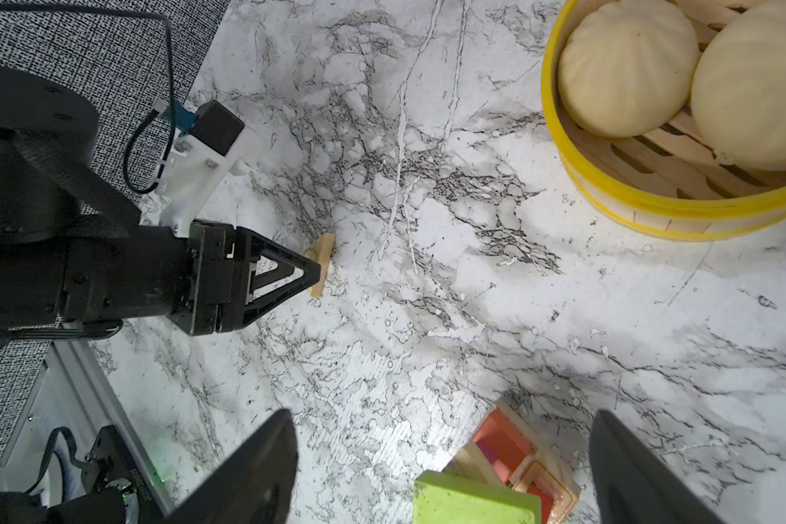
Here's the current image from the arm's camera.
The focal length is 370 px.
Q: Say someone nudges the slatted wooden basket at x=732, y=213 straight toward the middle of the picture. Would it slide left or right? Answer in JSON.
A: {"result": "left"}
Q: In the camera image, which way should you move to go from the tower at x=508, y=453 toward the tan slab at x=322, y=261, right or left? Answer in JSON.
A: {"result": "left"}
Q: If a text caption were centered exactly between the tower at x=508, y=453 and the tan slab at x=322, y=261, on which side of the caption would the tan slab at x=322, y=261 be: left or right? Answer in JSON.
A: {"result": "left"}
Q: Is it correct to say that the tower at x=508, y=453 sits nearer to the camera than the tan slab at x=322, y=261? Answer in JSON.
A: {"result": "yes"}
